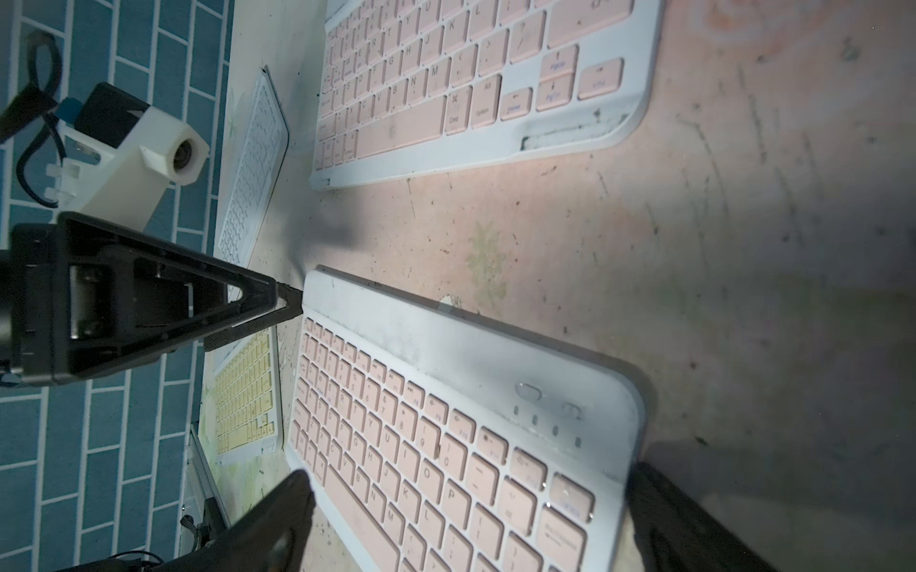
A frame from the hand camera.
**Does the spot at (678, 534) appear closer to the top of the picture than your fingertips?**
no

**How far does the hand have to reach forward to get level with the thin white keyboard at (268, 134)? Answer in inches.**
about 13.1 inches

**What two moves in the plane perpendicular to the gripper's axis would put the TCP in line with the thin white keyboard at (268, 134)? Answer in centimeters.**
left: 22.0 centimeters, up: 7.9 centimeters

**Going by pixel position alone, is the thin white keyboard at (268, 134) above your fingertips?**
yes

